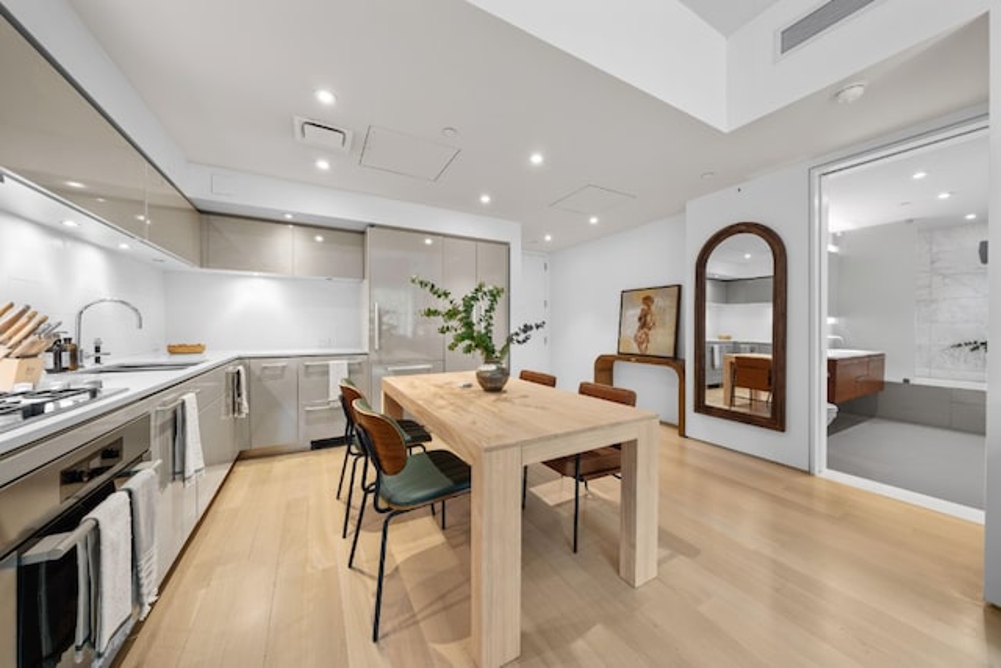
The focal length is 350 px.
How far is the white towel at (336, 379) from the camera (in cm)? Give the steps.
Edge pixels: (336, 359), (336, 399)
Actual size ≈ 37.7 cm
Size in pixels = 399 - 359 = 40 px
Distance from the camera = focal length * actual size / size in pixels = 350 * 37.7 / 40 = 329.9 cm
